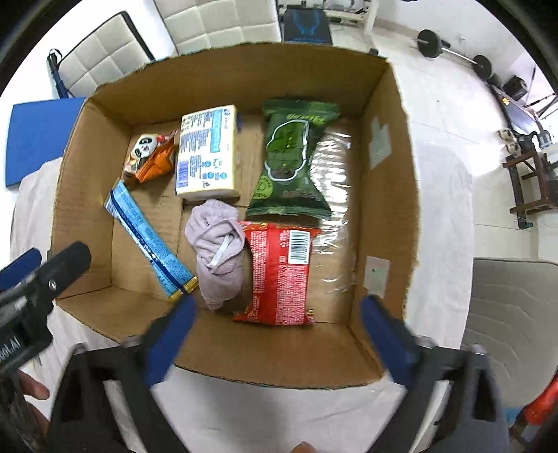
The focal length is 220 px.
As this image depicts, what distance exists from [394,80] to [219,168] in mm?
166

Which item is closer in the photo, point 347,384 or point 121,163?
point 347,384

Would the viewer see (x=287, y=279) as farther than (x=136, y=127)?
No

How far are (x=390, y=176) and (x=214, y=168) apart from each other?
14.7 cm

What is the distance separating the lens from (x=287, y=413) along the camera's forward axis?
0.204 meters

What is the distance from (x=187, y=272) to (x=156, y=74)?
0.685ft

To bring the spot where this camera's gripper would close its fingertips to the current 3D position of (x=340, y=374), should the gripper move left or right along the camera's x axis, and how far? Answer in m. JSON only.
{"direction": "right", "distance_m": 0.039}

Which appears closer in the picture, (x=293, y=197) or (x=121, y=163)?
(x=293, y=197)

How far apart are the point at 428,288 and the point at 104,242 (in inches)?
16.10

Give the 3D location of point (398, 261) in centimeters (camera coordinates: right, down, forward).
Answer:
(8.0, 1.7, 12.8)

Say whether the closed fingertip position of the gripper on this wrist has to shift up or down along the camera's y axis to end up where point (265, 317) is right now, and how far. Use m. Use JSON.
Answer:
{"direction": "down", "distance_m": 0.035}

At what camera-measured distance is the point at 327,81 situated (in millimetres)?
156

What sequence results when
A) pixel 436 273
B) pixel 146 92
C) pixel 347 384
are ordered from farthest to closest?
1. pixel 436 273
2. pixel 146 92
3. pixel 347 384

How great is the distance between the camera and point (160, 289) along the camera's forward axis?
0.219 metres

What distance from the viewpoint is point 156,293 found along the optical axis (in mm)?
218

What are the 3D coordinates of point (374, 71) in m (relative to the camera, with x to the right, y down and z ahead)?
(0.083, -0.142, 0.130)

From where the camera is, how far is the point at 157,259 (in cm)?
19.7

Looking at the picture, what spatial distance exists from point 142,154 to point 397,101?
230mm

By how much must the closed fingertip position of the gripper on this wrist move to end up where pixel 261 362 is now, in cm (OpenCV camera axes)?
(-1.3, 5.0, 0.1)

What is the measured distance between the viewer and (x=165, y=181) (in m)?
0.225

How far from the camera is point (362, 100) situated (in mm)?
173

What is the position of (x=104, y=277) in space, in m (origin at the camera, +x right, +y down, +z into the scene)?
(-0.230, 0.054, 0.210)

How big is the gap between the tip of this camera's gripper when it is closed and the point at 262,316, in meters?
0.062

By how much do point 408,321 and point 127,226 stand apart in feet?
1.095

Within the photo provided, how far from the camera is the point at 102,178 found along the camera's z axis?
196 millimetres

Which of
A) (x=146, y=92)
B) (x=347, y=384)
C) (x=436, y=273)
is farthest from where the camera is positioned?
(x=436, y=273)

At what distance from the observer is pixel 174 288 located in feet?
0.672
